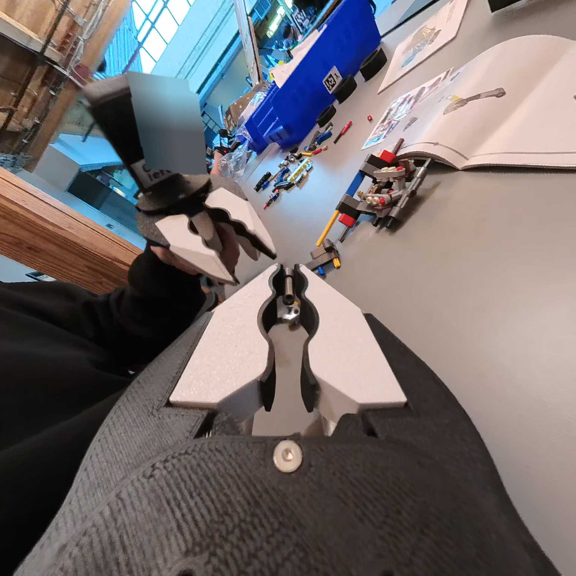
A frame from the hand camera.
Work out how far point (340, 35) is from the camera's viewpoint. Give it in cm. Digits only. 49.1
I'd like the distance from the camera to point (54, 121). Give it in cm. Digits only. 395.0
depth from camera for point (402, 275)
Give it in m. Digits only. 0.163
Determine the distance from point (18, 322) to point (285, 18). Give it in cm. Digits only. 621.5
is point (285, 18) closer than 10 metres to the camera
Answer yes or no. yes
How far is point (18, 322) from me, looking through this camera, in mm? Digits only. 285
